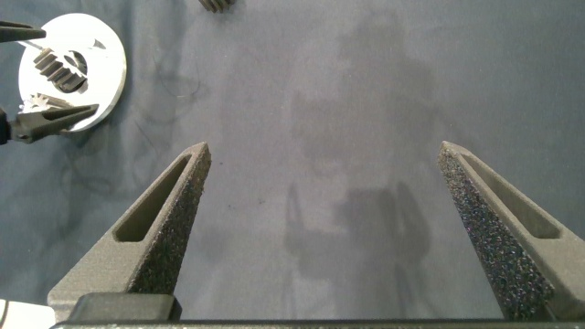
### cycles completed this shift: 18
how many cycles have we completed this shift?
We've completed 18 cycles this shift.

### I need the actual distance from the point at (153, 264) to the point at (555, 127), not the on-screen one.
31.1 cm

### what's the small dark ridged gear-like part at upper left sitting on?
a round white plate

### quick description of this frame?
A wrist-camera view of two open gripper fingers over a dark grey surface, with a round white plate and dark ridged parts at the upper left and another dark ridged part at the top edge.

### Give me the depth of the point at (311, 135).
28.6 cm

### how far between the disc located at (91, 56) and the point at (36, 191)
17.1 cm

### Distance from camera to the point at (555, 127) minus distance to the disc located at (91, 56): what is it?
-8.5 cm

